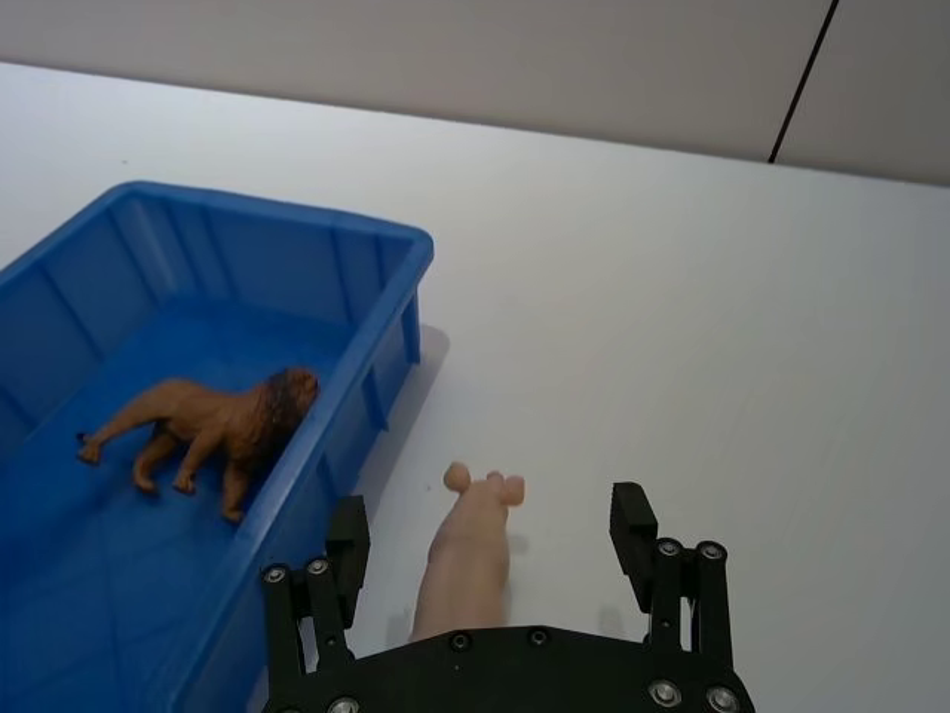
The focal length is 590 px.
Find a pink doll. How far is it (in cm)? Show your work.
Position in the image: (472, 542)
Opposite edges: (430, 550), (510, 567)
Apparent size = √((510 − 430)² + (567 − 550)²) = 82 px
Real size ≈ 2.8 cm
Distance = focal length × real size / apparent size = 590 × 2.8 / 82 = 20.1 cm
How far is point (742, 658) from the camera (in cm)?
22.2
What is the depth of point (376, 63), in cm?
49.8
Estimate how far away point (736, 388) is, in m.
0.32
